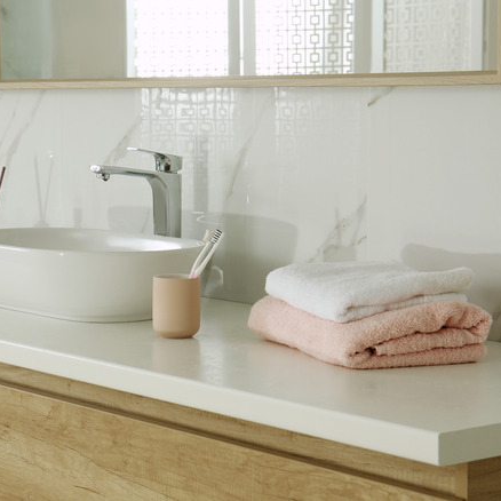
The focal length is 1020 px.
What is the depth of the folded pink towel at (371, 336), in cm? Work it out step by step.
Edge pixels: (247, 325), (489, 330)
Physical span parallel to the image plane ≈ 28.1 cm
Span in the image = √((489 − 247)² + (330 − 325)²) = 242 px
Depth = focal length × physical span ÷ span in the image = 1020 × 28.1 ÷ 242 = 118.4 cm
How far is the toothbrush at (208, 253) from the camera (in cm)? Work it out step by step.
Edge pixels: (219, 229), (192, 278)
Physical span parallel to the image plane ≈ 8.1 cm
Span in the image = √((219 − 192)² + (278 − 229)²) = 56 px
Depth = focal length × physical span ÷ span in the image = 1020 × 8.1 ÷ 56 = 147.5 cm
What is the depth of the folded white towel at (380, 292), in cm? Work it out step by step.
Edge pixels: (263, 288), (469, 288)
Physical span parallel to the image plane ≈ 24.6 cm
Span in the image = 469 − 263 = 206 px
Depth = focal length × physical span ÷ span in the image = 1020 × 24.6 ÷ 206 = 121.8 cm
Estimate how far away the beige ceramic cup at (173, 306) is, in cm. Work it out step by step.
Edge pixels: (176, 274), (176, 339)
Physical span parallel to the image plane ≈ 8.6 cm
Span in the image = 339 − 274 = 65 px
Depth = focal length × physical span ÷ span in the image = 1020 × 8.6 ÷ 65 = 135.0 cm
